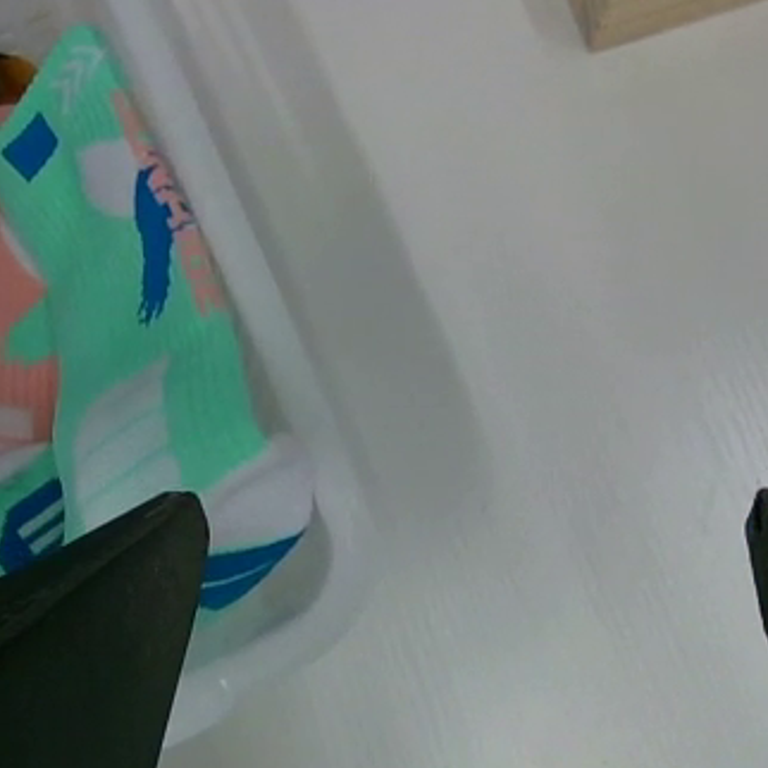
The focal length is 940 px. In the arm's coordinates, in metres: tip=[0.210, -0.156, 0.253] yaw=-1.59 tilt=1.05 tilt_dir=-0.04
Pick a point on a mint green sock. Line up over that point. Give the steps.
Mint green sock: pixel (153, 406)
Spot straight below the gripper: (455, 547)
Gap right in the image ≈ -0.090 m
Gap up in the image ≈ 0.038 m
Image right, in the arm's axes = (cos(yaw), sin(yaw)) = (cos(-1.59), sin(-1.59)) = (-0.019, -1.000)
Image up, in the arm's axes = (-sin(yaw), cos(yaw)) = (1.000, -0.019)
Move = gap right · image right + gap up · image up = -0.090 · (-0.019, -1.000) + 0.038 · (1.000, -0.019) = (0.040, 0.089) m
New position = tip + move = (0.210, -0.156) + (0.040, 0.089) = (0.250, -0.067) m
Length of the move = √(0.040² + 0.089²) = 0.098 m
Already lined up (within 0.02 m)? 0.098 ≥ 0.02, so no
